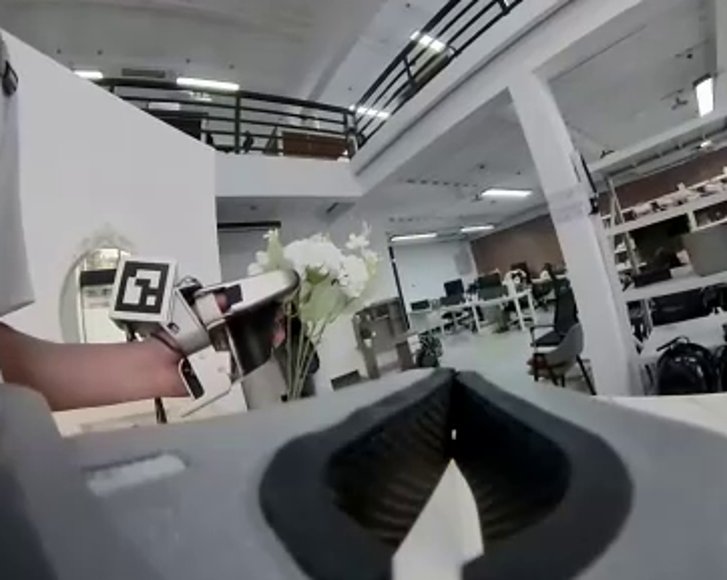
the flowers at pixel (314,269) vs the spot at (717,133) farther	The spot at (717,133).
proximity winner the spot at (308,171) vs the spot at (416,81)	The spot at (416,81).
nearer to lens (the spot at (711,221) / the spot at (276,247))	The spot at (276,247).
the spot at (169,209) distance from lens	140.4 cm.
